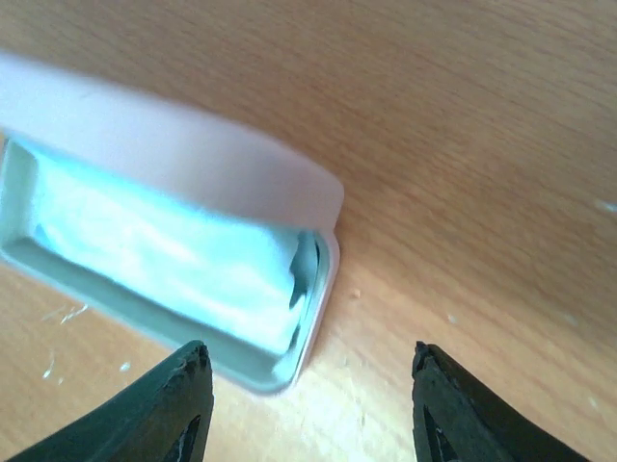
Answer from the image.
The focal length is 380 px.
What's the straight distance from the spot at pixel 299,348 over to the spot at pixel 555,107? Use inches. Round it.
4 inches
camera to the spot at pixel 107,290 distance pls
Use inches. Round it.
7 inches
Depth difference? the spot at pixel 299,348 vs. the spot at pixel 159,186. Use inches. Round it.
3 inches
